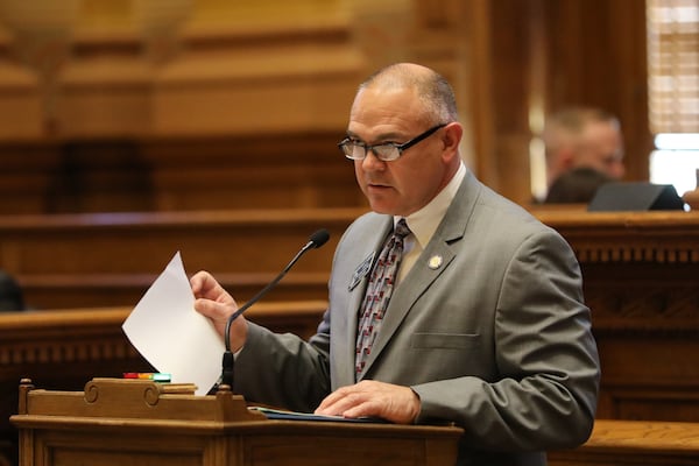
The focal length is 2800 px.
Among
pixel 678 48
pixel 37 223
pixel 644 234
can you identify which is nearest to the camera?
pixel 644 234

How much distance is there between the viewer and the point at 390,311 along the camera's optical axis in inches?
238

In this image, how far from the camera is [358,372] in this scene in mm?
6191

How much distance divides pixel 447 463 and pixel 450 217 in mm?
958

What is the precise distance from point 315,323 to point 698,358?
6.24 feet

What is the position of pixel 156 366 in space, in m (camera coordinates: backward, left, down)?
(-5.90, 0.41, 0.28)

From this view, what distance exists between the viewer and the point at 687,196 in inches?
310

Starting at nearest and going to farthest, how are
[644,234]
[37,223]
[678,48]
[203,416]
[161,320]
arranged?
[203,416] < [161,320] < [644,234] < [37,223] < [678,48]

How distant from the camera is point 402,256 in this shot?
20.7 feet

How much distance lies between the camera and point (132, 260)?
46.1 feet

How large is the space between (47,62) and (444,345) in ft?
35.9

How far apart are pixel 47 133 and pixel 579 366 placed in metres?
10.9

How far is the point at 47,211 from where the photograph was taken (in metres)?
16.6

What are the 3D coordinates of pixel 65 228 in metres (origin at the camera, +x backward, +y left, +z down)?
(-14.16, 1.44, -0.02)

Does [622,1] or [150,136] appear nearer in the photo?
[150,136]

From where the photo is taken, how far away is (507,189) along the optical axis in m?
21.7

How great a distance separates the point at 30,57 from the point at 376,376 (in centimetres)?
1076

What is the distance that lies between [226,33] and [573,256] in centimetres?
1024

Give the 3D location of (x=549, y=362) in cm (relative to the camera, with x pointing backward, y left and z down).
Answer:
(-570, -41, 26)

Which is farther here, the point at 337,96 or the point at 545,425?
the point at 337,96

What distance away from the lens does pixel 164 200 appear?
642 inches

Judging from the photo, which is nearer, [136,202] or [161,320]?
[161,320]

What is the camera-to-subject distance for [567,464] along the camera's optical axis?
7254 millimetres
